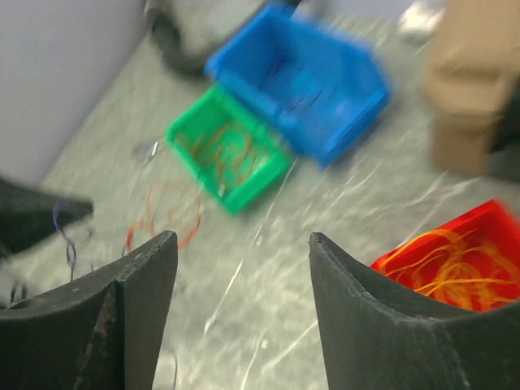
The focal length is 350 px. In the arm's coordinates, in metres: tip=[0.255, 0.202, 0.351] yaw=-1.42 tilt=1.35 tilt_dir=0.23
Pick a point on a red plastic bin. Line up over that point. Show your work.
Red plastic bin: pixel (488, 223)
Spot straight below the gripper: (346, 325)
Error right in the picture ≈ 0.173 m
Error up in the picture ≈ 0.094 m
Picture right, in the arm's axes = (cos(yaw), sin(yaw)) = (cos(-1.42), sin(-1.42)) = (0.150, -0.989)
Picture up, in the arm's axes = (-sin(yaw), cos(yaw)) = (0.989, 0.150)
Move = error right × picture right + error up × picture up = 0.173 × (0.150, -0.989) + 0.094 × (0.989, 0.150) = (0.119, -0.157) m
Target = tip + move = (0.255, 0.202) + (0.119, -0.157) = (0.374, 0.045) m
Distance to move = √(0.119² + (-0.157)²) = 0.197 m
Lined up to begin with (within 0.02 m)? 0.197 ≥ 0.02, so no
